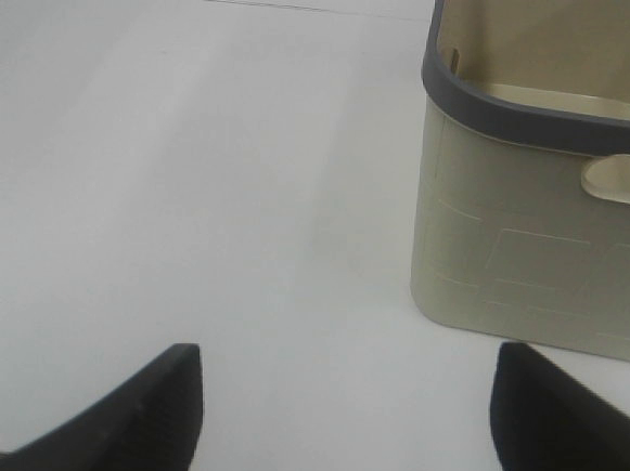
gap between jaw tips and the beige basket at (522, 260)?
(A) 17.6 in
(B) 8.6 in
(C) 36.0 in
(B) 8.6 in
